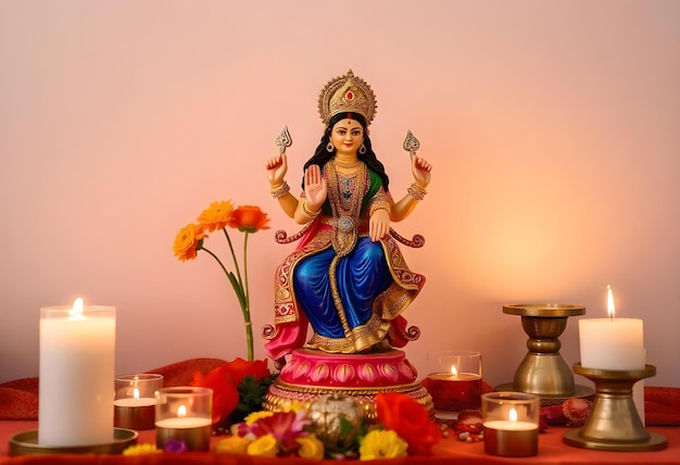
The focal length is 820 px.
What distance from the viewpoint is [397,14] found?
1.82 meters

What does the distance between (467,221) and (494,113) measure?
246mm

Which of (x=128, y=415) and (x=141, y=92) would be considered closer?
(x=128, y=415)

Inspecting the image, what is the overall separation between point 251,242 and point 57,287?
0.42 m

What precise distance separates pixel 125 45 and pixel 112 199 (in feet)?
1.12

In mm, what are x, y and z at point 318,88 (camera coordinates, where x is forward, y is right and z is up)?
(1796, -47, 317)

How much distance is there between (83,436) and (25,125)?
91 cm

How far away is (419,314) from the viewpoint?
1774 millimetres

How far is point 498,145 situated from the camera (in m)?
1.80

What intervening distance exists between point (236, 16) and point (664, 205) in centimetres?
103

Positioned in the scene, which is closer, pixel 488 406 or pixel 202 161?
pixel 488 406

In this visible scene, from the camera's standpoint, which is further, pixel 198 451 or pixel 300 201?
pixel 300 201

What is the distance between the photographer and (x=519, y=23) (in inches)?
71.5

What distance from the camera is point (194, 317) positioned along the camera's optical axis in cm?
177

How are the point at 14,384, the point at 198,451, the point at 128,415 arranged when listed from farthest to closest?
the point at 14,384 > the point at 128,415 > the point at 198,451

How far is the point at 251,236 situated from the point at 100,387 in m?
0.71

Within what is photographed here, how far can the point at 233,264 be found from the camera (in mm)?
1774

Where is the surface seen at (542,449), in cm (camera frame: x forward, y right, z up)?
(119, 30, -32)

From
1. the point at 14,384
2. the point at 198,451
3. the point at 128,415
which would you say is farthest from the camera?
the point at 14,384

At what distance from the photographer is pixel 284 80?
1.80 metres

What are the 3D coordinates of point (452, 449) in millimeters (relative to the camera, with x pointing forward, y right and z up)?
(1195, 165, -318)

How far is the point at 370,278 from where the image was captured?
139cm

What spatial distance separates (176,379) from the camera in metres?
1.63
